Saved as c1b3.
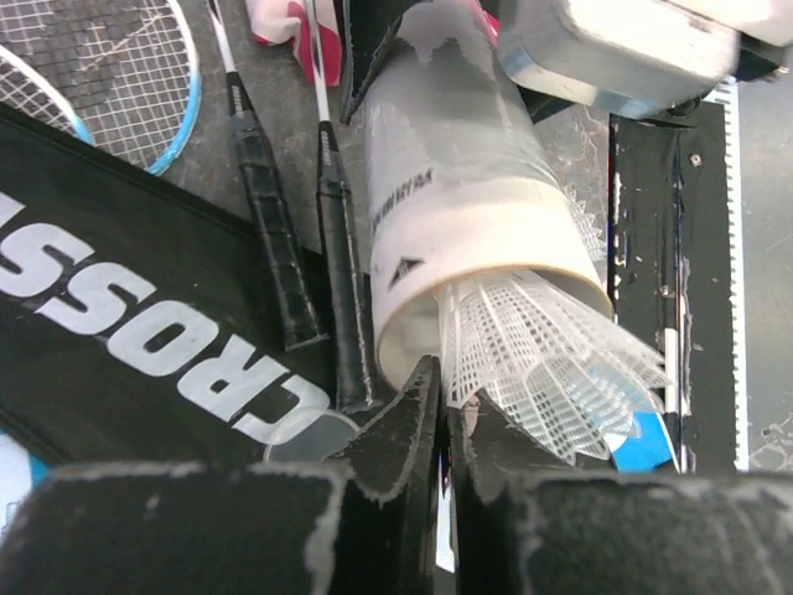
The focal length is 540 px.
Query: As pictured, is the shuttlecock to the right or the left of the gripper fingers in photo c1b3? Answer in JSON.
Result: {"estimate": "right"}
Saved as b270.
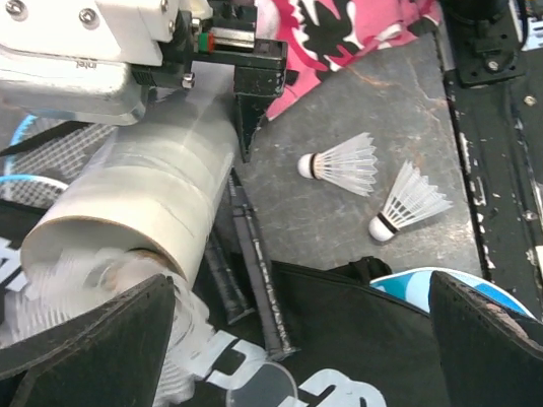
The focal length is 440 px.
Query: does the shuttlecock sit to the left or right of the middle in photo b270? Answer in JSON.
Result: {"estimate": "right"}
